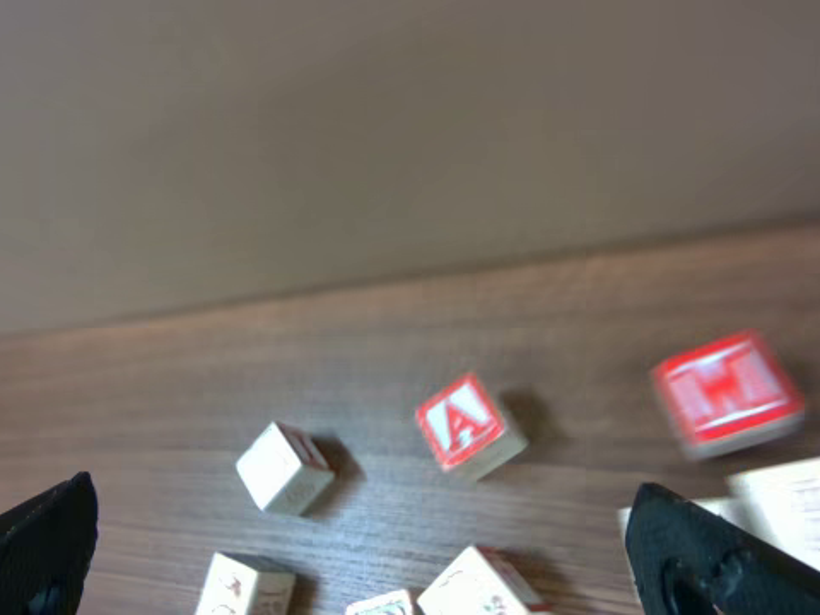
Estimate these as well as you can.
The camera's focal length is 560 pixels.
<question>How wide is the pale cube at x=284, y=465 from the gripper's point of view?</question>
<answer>Approx. 4.2 cm.</answer>
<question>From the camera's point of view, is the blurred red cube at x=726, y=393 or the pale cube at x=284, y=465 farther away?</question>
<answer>The pale cube.</answer>
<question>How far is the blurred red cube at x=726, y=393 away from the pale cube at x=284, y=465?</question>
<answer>Approx. 18.4 cm.</answer>
